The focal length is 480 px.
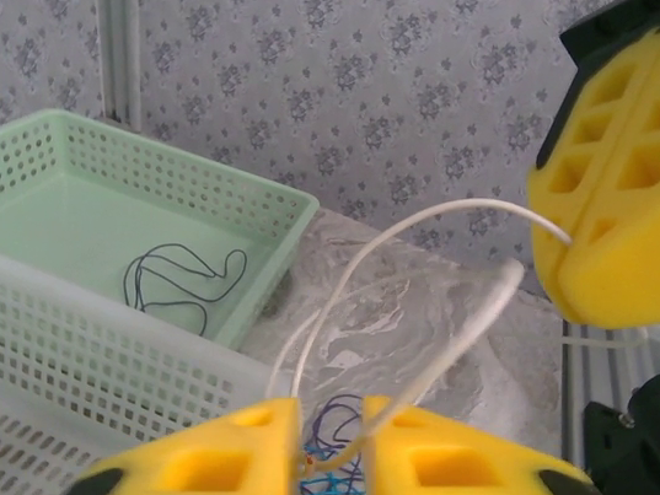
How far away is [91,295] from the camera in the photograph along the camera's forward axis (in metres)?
0.307

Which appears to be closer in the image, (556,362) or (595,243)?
(595,243)

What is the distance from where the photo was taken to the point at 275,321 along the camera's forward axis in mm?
470

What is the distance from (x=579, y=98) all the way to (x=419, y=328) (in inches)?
15.87

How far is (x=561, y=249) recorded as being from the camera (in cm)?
10.0

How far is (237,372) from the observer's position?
289 millimetres

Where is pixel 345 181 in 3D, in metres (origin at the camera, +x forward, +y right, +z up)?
(0.703, 0.023, 0.097)

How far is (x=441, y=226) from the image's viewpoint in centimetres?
67.9

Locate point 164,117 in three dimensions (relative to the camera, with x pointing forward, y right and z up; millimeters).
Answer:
(771, -268, 210)

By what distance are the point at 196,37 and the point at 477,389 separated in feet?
1.933

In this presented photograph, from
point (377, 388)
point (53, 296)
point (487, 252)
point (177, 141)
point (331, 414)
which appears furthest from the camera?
point (177, 141)

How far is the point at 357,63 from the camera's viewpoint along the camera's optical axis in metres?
0.613

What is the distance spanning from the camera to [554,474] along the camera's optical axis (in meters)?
0.063

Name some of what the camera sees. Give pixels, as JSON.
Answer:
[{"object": "black cable", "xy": [176, 280]}]

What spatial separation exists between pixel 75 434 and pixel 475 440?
34.6cm

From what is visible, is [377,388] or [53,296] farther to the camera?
[377,388]

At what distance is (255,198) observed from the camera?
20.69 inches

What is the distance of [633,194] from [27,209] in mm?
573
